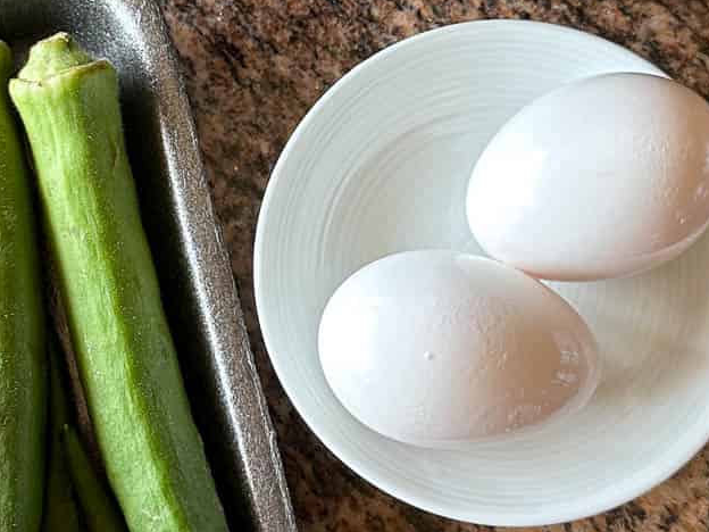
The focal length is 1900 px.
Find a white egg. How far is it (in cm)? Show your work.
Position in the image: (452, 349)
Edge pixels: (319, 337), (595, 360)
Apparent span = √((595 − 319)² + (360 − 337)²) = 277 px
Real span ≈ 5.2 cm
Depth = focal length × real span ÷ apparent span = 1900 × 5.2 ÷ 277 = 35.7 cm
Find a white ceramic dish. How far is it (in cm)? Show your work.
Position in the image: (417, 201)
Edge pixels: (315, 107), (687, 459)
Apparent span = √((687 − 315)² + (459 − 107)²) = 512 px
Real span ≈ 10.5 cm
Depth = focal length × real span ÷ apparent span = 1900 × 10.5 ÷ 512 = 39.0 cm
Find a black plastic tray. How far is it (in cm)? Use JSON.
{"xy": [225, 431], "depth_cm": 38.5}
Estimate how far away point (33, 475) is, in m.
0.38
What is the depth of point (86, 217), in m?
0.38
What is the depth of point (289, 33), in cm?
41.7
